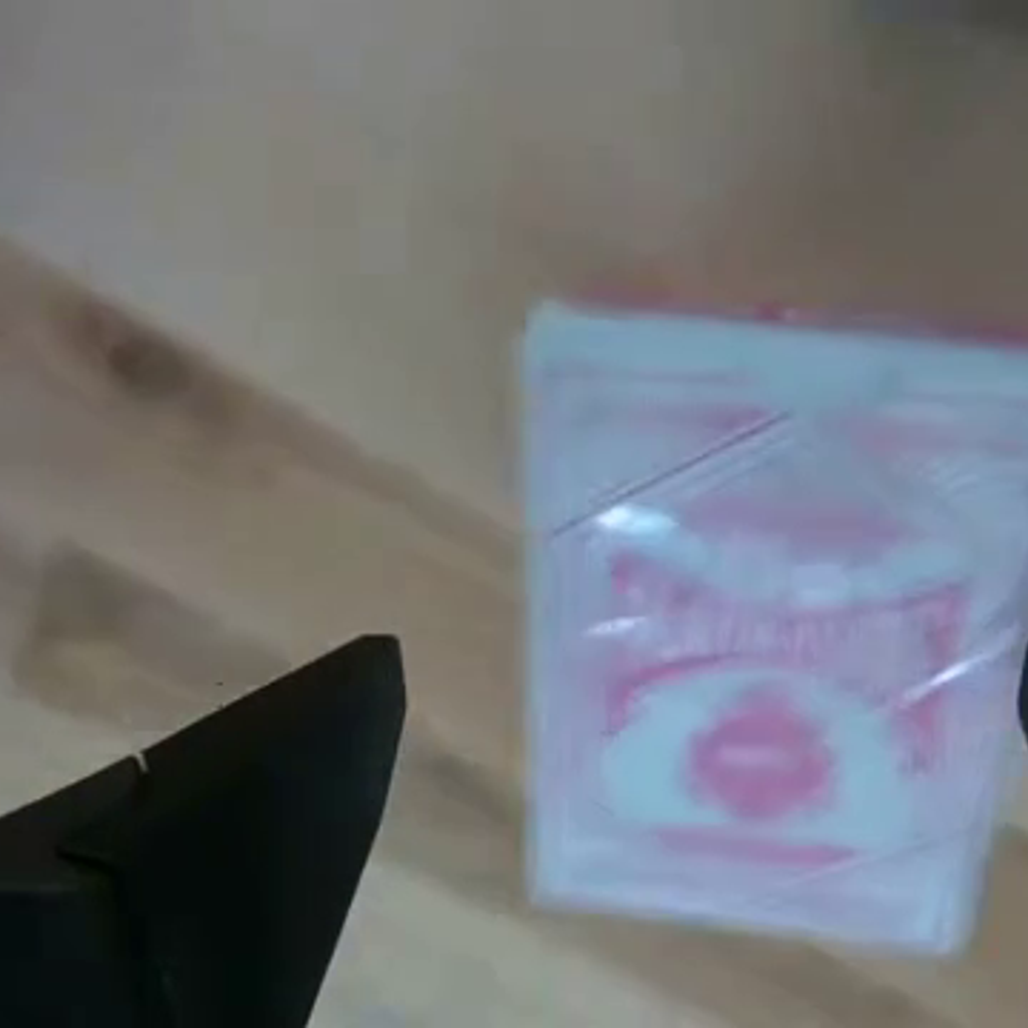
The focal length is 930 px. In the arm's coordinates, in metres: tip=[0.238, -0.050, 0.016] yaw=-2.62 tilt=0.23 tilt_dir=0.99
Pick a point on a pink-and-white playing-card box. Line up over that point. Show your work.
Pink-and-white playing-card box: pixel (815, 484)
Where the gripper would land: (732, 650)
Error right in the image ~ 0.009 m
Error up in the image ~ 0.024 m
Image right, in the arm's axes = (cos(yaw), sin(yaw)) = (cos(-2.62), sin(-2.62)) = (-0.867, -0.498)
Image up, in the arm's axes = (-sin(yaw), cos(yaw)) = (0.498, -0.867)
Move = error right * image right + error up * image up = 0.009 * (-0.867, -0.498) + 0.024 * (0.498, -0.867) = (0.004, -0.025) m
New position = tip + move = (0.238, -0.050) + (0.004, -0.025) = (0.242, -0.075) m
Length of the move = sqrt(0.004**2 + (-0.025)**2) = 0.025 m
Lined up already (within 0.02 m)? 0.025 >= 0.02, so no
